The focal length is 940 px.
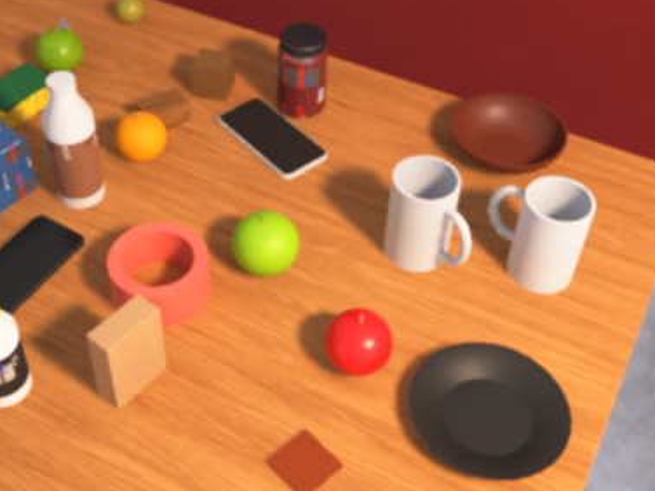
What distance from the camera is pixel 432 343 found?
3.180ft

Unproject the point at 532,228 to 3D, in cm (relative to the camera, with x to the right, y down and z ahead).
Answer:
(20.4, -1.8, 96.7)

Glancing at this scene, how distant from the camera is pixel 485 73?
4.639ft

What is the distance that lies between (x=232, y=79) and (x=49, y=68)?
0.24m

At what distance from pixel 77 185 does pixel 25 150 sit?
0.07 m

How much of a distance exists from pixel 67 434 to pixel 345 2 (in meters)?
0.83

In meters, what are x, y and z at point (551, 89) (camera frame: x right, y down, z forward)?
(0.322, -0.226, 1.381)

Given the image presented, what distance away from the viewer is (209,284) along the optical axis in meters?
1.00

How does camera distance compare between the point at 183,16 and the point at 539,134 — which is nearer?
the point at 539,134

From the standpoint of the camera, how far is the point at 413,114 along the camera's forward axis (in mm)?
1212

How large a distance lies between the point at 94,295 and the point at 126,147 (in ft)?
0.65

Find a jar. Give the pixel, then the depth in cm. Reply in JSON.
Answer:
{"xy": [302, 70], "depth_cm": 113.2}

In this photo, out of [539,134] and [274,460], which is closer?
[274,460]

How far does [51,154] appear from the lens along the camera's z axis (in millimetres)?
1019

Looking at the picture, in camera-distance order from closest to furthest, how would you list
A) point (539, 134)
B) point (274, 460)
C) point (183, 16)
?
point (274, 460) → point (539, 134) → point (183, 16)

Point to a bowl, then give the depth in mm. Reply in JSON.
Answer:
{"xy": [509, 133], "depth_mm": 1188}

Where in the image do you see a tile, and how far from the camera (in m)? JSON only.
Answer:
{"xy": [303, 464], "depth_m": 0.868}

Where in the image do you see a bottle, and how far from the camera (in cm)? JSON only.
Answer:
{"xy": [72, 143], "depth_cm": 99.9}

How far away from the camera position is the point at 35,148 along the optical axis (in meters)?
1.14

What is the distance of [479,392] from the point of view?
0.93 metres

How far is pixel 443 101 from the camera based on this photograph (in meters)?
1.23
